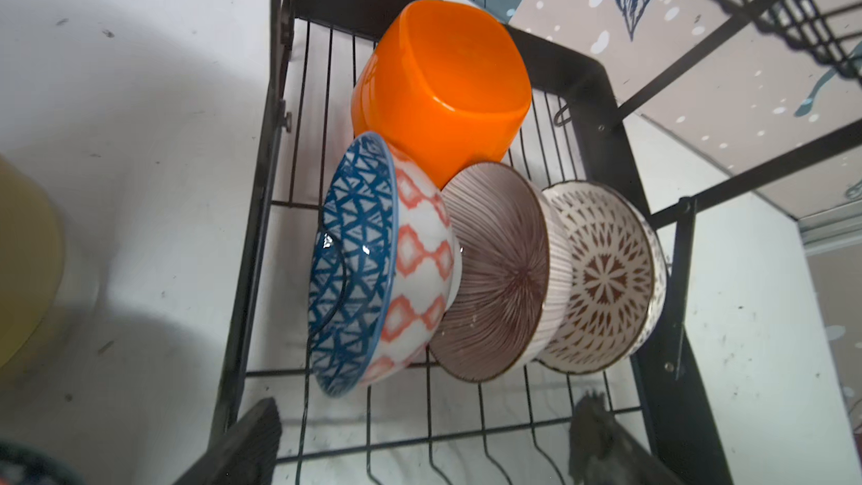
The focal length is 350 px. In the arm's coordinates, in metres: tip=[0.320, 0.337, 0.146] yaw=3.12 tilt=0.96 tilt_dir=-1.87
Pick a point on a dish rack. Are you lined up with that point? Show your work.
Dish rack: pixel (407, 429)
Going straight down, the gripper lands at: (341, 402)
Error right in the image ≈ 0.040 m
Error up in the image ≈ -0.014 m
Image right, in the arm's axes = (cos(yaw), sin(yaw)) = (cos(3.12), sin(3.12)) = (-1.000, 0.022)
Image up, in the arm's axes = (-sin(yaw), cos(yaw)) = (-0.022, -1.000)
Move = error right · image right + error up · image up = 0.040 · (-1.000, 0.022) + (-0.014) · (-0.022, -1.000) = (-0.040, 0.015) m
Target = tip + move = (0.320, 0.337) + (-0.040, 0.015) = (0.280, 0.352) m
Length of the move = √((-0.040)² + 0.015²) = 0.043 m
Lined up (within 0.02 m)? 0.043 ≥ 0.02, so no
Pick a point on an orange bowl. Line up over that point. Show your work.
Orange bowl: pixel (442, 93)
Going straight down, the gripper lands at: (341, 402)
Error right in the image ≈ 0.025 m
Error up in the image ≈ 0.145 m
Image right, in the arm's axes = (cos(yaw), sin(yaw)) = (cos(3.12), sin(3.12)) = (-1.000, 0.022)
Image up, in the arm's axes = (-sin(yaw), cos(yaw)) = (-0.022, -1.000)
Move = error right · image right + error up · image up = 0.025 · (-1.000, 0.022) + 0.145 · (-0.022, -1.000) = (-0.028, -0.144) m
Target = tip + move = (0.320, 0.337) + (-0.028, -0.144) = (0.292, 0.193) m
Length of the move = √((-0.028)² + (-0.144)²) = 0.147 m
Lined up already (within 0.02 m)? 0.147 ≥ 0.02, so no
